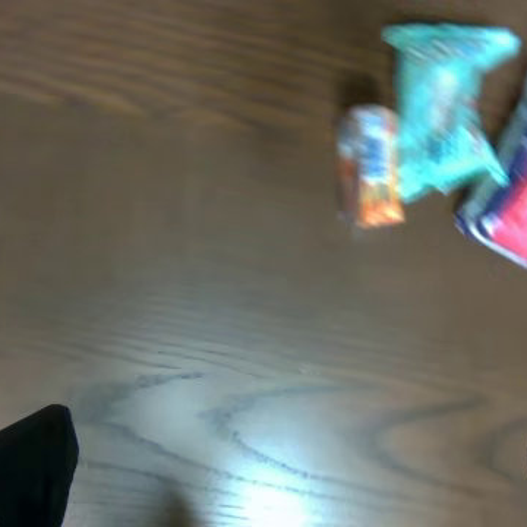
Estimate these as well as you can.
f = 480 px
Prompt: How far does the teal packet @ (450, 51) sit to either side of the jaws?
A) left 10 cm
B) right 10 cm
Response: B) right 10 cm

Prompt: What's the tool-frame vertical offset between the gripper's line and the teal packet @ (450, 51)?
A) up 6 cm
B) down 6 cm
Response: A) up 6 cm

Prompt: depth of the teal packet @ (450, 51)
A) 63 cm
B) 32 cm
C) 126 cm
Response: B) 32 cm

